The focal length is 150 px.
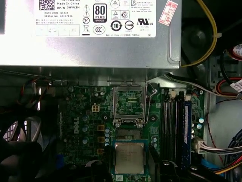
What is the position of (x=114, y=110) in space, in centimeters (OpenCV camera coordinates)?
(-1.0, 2.7, 22.3)

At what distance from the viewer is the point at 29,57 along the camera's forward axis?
0.10 m

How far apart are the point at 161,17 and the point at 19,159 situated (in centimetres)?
15.7

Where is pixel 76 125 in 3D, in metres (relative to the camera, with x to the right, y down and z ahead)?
(-0.072, 0.051, 0.237)

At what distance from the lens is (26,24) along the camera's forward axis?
94mm

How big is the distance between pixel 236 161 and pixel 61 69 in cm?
22.4

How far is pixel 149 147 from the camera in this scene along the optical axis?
0.14 meters

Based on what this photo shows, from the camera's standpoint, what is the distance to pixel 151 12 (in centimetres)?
9.3

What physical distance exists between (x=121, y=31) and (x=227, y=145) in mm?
264

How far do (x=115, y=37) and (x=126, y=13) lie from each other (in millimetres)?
17

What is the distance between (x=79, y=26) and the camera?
94mm

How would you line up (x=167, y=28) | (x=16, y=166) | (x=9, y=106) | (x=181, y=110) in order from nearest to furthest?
(x=167, y=28)
(x=16, y=166)
(x=9, y=106)
(x=181, y=110)

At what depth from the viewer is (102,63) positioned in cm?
9.5

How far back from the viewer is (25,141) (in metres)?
0.14

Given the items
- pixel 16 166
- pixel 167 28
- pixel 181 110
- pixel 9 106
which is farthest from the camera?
pixel 181 110

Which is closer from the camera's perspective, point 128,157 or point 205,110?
point 128,157

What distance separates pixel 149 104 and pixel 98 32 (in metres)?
0.15

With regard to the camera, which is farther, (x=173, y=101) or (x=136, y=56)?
(x=173, y=101)

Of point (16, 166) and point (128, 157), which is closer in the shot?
point (16, 166)

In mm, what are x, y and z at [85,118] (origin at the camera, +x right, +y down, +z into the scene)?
(-55, 39, 230)

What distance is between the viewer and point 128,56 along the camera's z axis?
0.09 metres

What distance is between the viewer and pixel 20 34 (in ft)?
0.31
